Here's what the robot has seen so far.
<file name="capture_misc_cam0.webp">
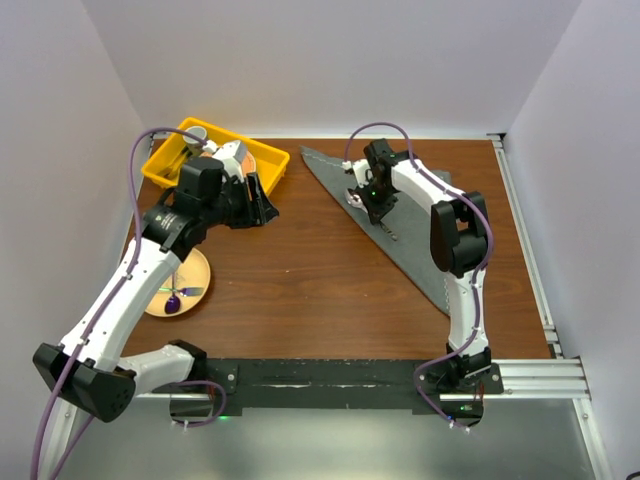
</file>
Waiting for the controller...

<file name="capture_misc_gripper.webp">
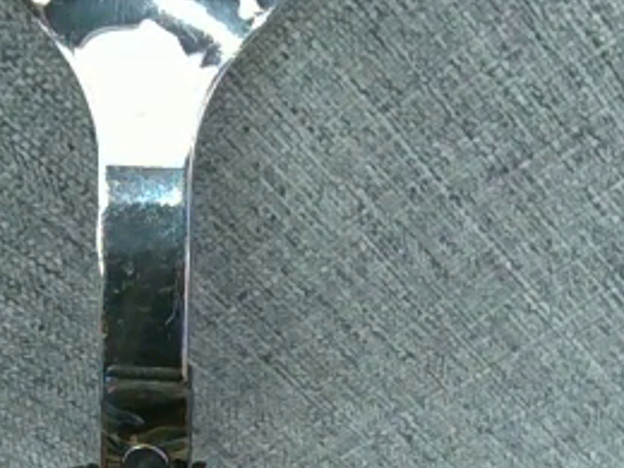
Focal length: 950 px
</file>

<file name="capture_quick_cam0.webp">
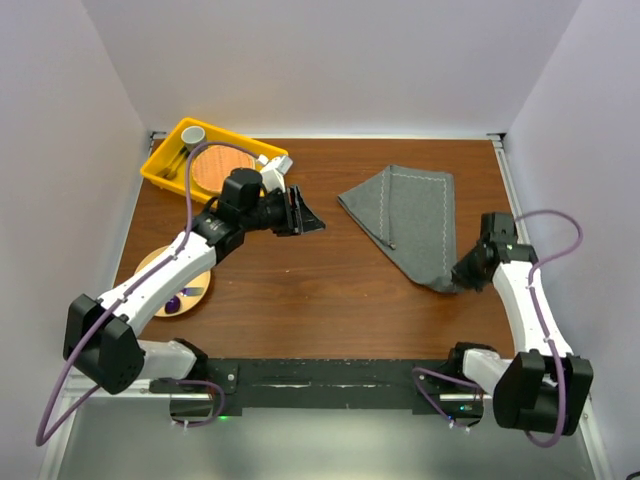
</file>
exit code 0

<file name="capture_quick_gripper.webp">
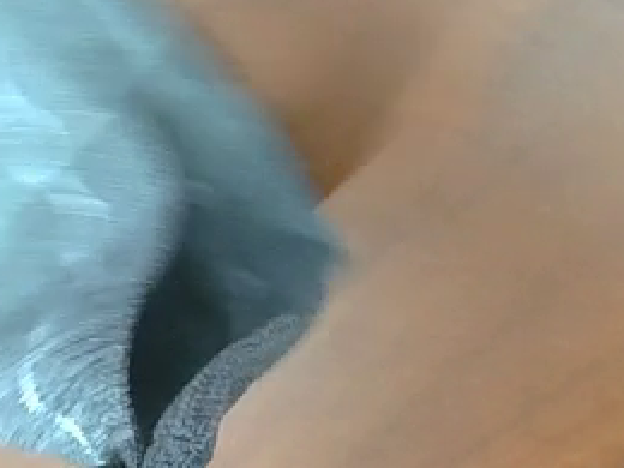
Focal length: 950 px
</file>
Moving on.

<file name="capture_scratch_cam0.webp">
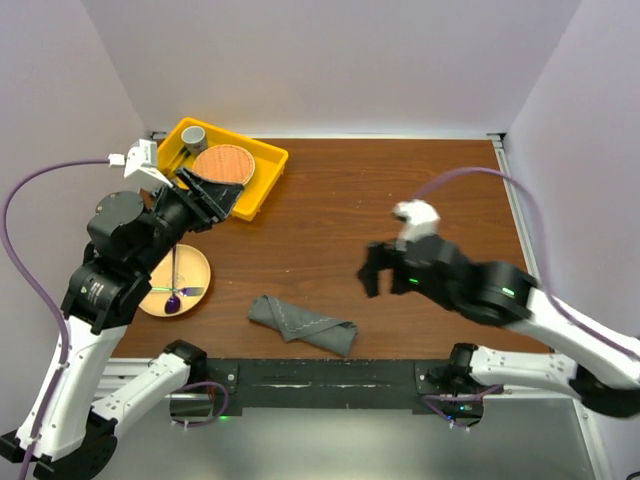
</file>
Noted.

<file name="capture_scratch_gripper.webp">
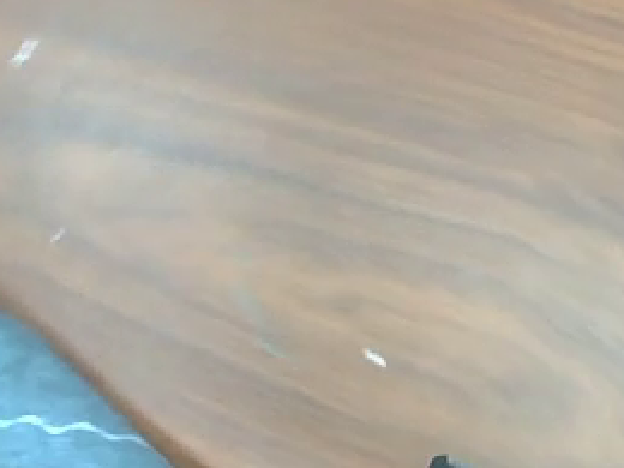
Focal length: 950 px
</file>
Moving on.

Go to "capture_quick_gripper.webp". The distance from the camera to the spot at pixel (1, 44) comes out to 18.1 centimeters.
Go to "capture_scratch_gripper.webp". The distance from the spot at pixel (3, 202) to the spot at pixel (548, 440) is 25.8 centimeters.
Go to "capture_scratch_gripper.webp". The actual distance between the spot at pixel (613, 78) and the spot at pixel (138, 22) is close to 20.2 centimeters.
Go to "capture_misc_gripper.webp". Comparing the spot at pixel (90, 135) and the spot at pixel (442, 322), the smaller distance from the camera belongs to the spot at pixel (90, 135).
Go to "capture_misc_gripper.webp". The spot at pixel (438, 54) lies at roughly 13.0 centimeters from the camera.
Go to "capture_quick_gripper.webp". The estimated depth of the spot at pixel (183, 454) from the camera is 13.2 centimeters.
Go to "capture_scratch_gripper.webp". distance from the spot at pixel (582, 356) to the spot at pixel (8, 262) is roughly 24.9 centimeters
